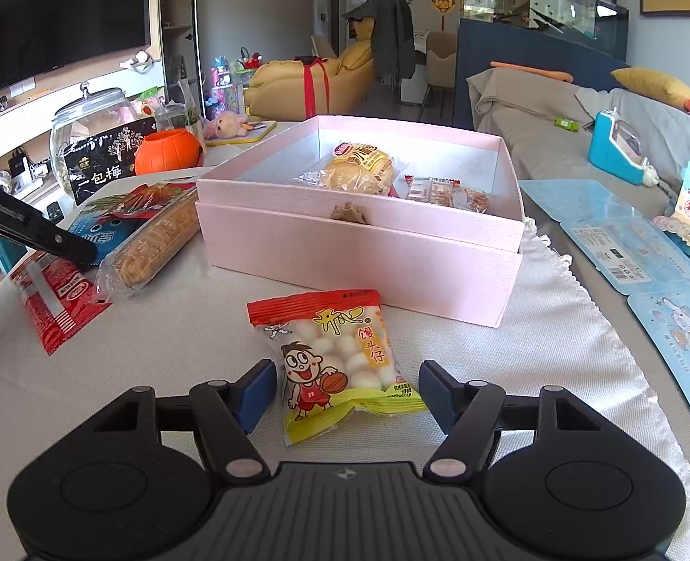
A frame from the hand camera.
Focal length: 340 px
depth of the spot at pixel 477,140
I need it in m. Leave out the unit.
0.299
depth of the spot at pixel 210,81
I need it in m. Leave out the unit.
2.679
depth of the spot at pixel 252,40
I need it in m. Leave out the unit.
3.042
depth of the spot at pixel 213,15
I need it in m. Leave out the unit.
2.310
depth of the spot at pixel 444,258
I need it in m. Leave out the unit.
0.172
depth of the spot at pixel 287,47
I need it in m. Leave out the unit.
3.719
